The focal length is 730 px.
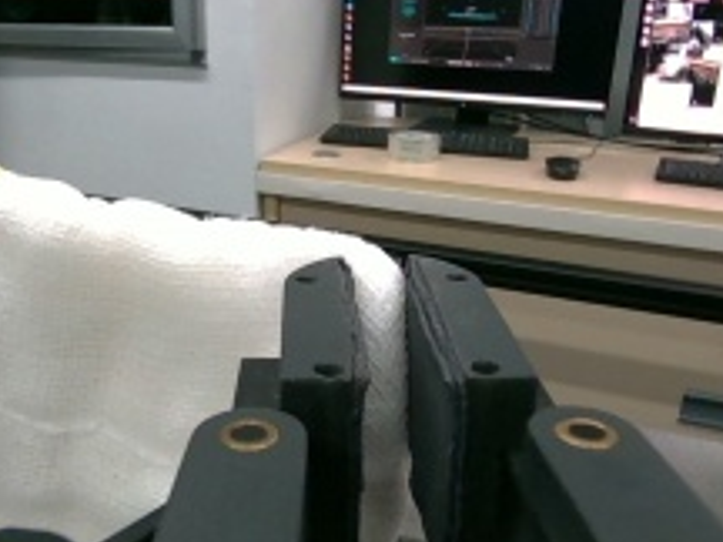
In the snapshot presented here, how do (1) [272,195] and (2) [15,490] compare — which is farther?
(1) [272,195]

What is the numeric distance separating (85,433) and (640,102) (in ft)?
5.061

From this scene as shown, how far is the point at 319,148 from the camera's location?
4.981 ft

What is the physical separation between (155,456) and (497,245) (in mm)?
1204

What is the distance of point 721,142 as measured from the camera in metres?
1.460

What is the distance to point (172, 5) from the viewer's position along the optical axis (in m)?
1.347

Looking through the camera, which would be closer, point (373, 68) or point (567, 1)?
point (567, 1)

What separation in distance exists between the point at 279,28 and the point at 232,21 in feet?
0.370

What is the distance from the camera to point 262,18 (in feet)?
4.422

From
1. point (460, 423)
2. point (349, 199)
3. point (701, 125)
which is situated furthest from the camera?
point (701, 125)

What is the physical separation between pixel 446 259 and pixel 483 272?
5.3cm

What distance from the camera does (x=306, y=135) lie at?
162.6cm

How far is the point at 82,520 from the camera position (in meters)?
0.142

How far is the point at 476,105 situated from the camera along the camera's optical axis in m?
1.666

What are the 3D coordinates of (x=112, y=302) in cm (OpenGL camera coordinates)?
(-4.4, -0.6, -12.5)

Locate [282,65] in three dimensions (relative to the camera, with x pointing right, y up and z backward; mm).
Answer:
(-161, 416, -1461)

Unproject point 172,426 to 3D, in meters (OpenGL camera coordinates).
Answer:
(-0.033, -0.027, -0.124)

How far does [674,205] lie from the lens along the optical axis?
1.207 metres

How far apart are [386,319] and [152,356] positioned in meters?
0.046

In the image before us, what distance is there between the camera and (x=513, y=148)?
1.495 m

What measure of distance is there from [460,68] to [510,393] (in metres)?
1.655

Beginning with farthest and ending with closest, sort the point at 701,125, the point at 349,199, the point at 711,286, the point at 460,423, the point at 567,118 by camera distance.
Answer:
1. the point at 567,118
2. the point at 701,125
3. the point at 349,199
4. the point at 711,286
5. the point at 460,423

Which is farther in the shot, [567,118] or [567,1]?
[567,118]
